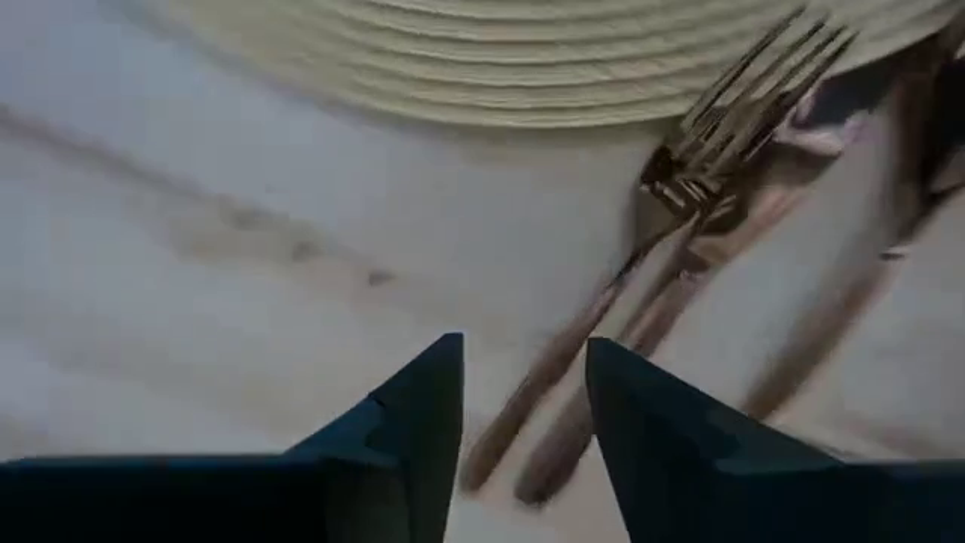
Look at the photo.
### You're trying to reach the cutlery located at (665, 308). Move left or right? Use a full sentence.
In this image, the cutlery located at (665, 308) sits on the gripper's right.

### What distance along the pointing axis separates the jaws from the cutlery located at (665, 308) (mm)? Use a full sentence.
The approach depth from the fingertips to the cutlery located at (665, 308) is about 40 mm.

